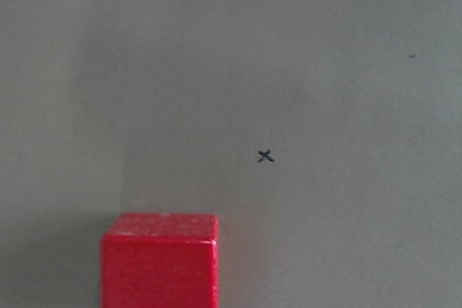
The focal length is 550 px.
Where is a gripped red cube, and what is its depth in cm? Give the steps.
Pixel: (159, 257)
Edge pixels: (102, 282), (217, 282)
Apparent size = 217 - 102 = 115 px
Real size ≈ 4.9 cm
Depth = focal length × real size / apparent size = 550 × 4.9 / 115 = 23.4 cm
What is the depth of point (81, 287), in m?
0.29
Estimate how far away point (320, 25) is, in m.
0.27
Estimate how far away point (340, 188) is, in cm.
27.2
